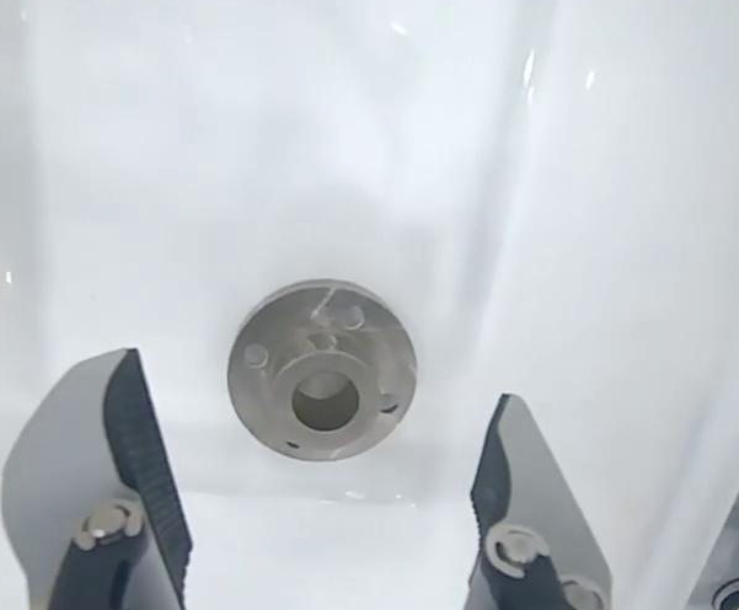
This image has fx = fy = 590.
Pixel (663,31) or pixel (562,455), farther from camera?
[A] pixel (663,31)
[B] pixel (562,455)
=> B
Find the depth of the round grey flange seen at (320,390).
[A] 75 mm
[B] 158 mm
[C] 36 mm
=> B
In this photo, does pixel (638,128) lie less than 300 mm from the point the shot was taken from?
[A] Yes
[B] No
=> A
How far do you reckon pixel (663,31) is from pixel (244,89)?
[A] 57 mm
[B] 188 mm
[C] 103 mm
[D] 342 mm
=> C
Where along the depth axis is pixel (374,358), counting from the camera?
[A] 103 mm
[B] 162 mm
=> B
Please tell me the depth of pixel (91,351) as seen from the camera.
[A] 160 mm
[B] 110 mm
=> A
